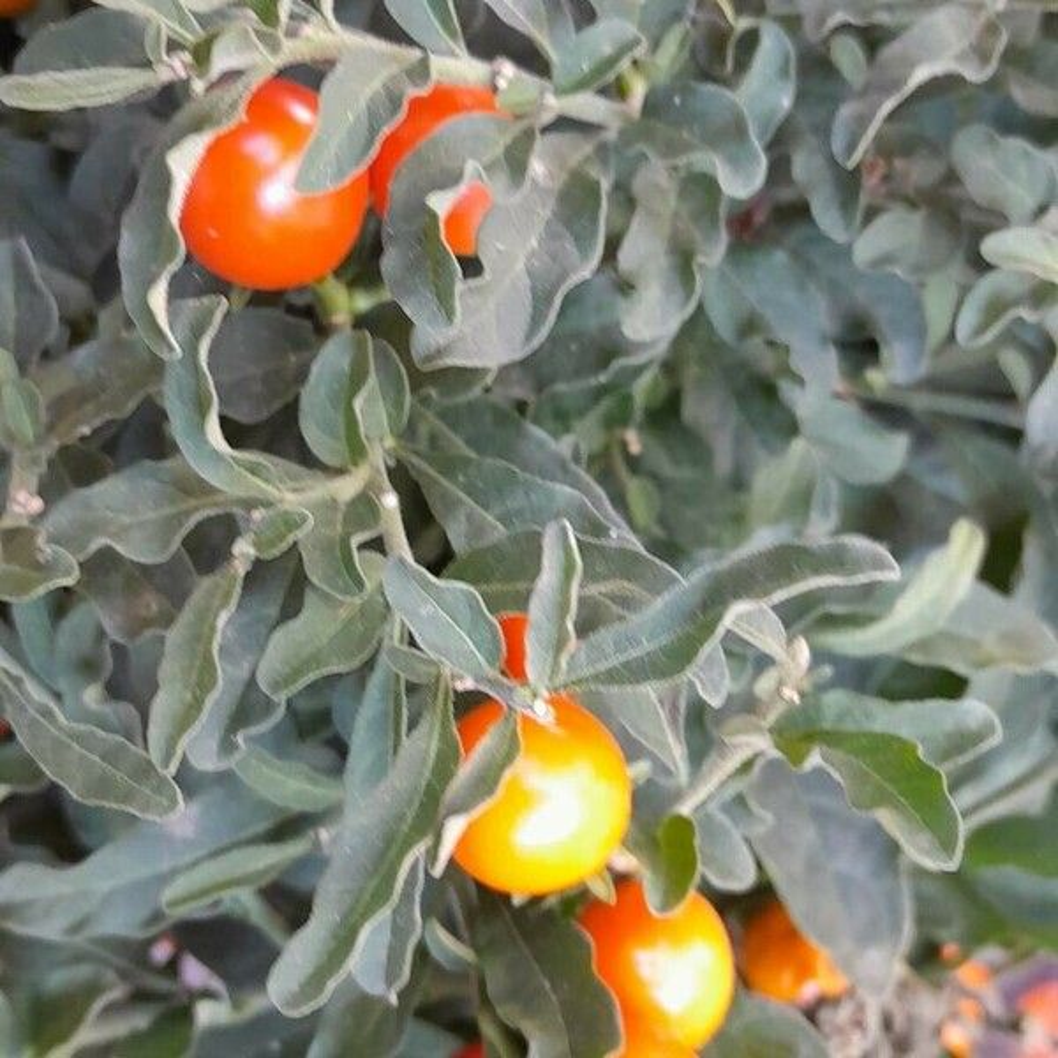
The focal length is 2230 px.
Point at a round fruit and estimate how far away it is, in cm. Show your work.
Pixel: (267, 198)
Endpoints: (268, 81), (268, 290)
Span in the image = 290 - 81 = 209 px
True span: about 1.6 cm
Distance = focal length * true span / span in the image = 2230 * 1.6 / 209 = 17.1 cm
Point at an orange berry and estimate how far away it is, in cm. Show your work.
Pixel: (547, 803)
Endpoints: (517, 893), (579, 706)
Span in the image = sqrt((579 - 517)^2 + (893 - 706)^2) = 197 px
True span: about 1.5 cm
Distance = focal length * true span / span in the image = 2230 * 1.5 / 197 = 17.0 cm
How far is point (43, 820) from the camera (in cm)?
22.8
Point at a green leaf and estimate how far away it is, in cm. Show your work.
Pixel: (367, 866)
Endpoints: (286, 1011), (448, 697)
Span in the image = sqrt((448 - 286)^2 + (1011 - 697)^2) = 353 px
True span: about 2.6 cm
Distance = focal length * true span / span in the image = 2230 * 2.6 / 353 = 16.4 cm
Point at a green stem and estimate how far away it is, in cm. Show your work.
Pixel: (452, 73)
Endpoints: (290, 41), (632, 115)
Span in the image = sqrt((632 - 290)^2 + (115 - 41)^2) = 350 px
True span: about 2.8 cm
Distance = focal length * true span / span in the image = 2230 * 2.8 / 350 = 17.8 cm
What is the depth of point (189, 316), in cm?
17.1
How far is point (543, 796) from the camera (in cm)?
16.7
